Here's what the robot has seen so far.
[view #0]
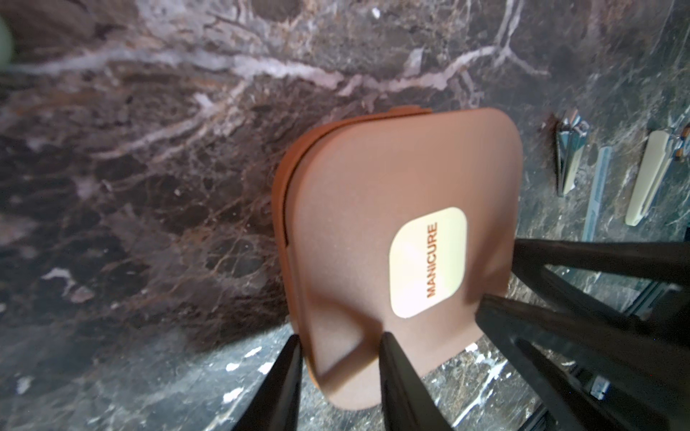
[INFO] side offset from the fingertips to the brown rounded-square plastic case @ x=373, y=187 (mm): right by 11
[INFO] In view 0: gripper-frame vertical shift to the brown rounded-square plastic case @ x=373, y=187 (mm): up by 59
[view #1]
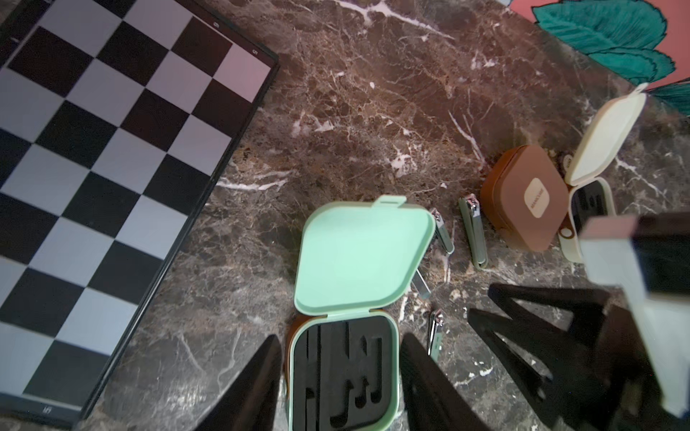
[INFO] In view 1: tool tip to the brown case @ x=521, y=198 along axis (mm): 204
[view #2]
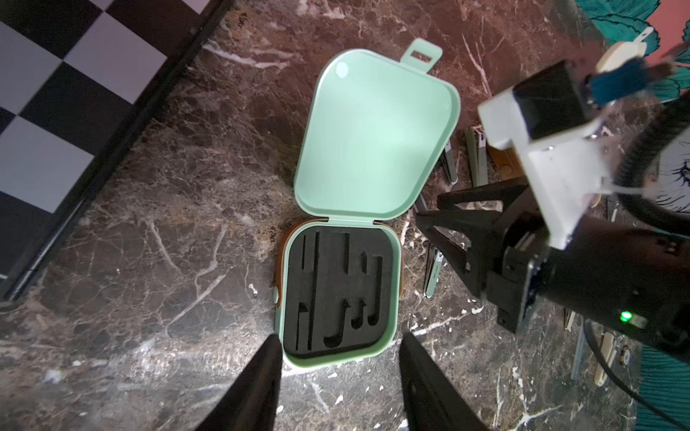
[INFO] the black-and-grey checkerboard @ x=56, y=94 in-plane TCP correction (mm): left by 139, then up by 82
